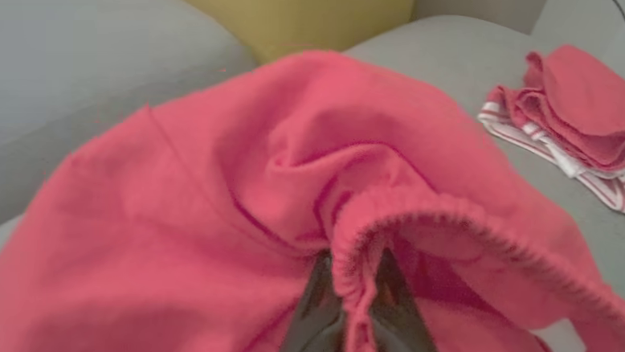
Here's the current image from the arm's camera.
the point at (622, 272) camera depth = 26.6 cm
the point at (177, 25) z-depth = 57.3 cm
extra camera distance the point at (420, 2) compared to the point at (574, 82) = 35.2 cm
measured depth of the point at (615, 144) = 30.7 cm
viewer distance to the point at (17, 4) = 55.6 cm
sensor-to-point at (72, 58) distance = 48.3 cm
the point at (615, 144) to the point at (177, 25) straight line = 54.5 cm
